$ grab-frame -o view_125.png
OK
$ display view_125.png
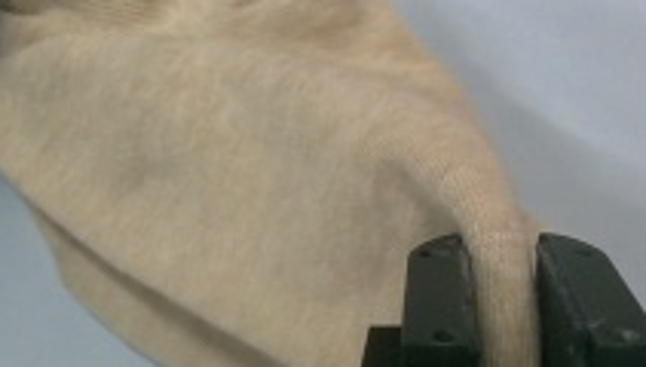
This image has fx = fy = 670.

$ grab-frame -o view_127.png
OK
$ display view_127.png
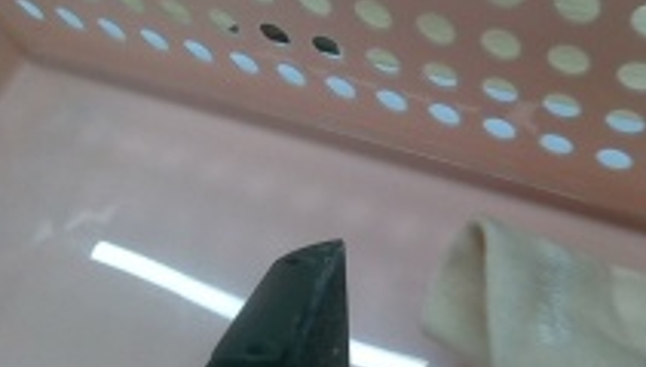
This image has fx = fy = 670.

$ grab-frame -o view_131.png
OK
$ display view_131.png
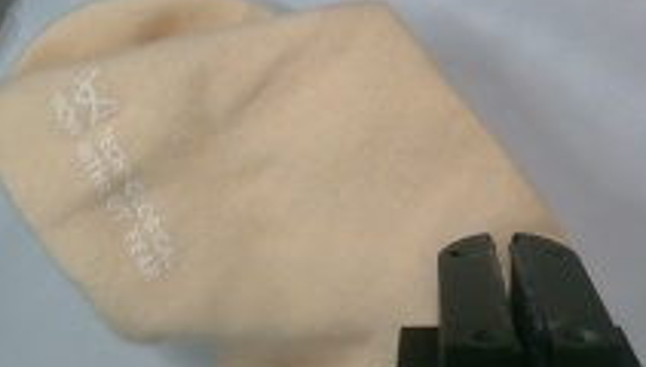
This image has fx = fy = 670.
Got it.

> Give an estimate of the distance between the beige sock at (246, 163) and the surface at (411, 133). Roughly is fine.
3 cm
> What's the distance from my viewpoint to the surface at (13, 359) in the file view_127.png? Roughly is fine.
20 cm
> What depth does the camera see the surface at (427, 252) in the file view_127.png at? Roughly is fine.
18 cm
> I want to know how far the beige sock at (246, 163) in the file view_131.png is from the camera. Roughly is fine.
12 cm
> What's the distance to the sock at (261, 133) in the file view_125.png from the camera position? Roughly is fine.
13 cm
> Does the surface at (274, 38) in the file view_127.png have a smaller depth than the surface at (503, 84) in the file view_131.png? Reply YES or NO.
NO
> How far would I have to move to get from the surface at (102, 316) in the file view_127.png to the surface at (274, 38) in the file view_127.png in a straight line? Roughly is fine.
9 cm
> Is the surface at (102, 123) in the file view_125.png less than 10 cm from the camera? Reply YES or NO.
NO
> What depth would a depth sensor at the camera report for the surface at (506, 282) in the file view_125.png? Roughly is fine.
9 cm
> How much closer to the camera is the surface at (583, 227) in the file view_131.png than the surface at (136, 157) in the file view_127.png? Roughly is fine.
9 cm
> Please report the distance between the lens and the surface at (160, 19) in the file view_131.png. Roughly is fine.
16 cm
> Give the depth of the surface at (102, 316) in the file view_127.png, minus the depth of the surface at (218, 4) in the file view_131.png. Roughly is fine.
3 cm
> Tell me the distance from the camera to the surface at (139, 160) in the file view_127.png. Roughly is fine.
22 cm
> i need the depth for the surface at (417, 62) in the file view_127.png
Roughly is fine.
16 cm
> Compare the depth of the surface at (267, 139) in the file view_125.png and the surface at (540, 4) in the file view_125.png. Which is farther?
the surface at (540, 4) in the file view_125.png
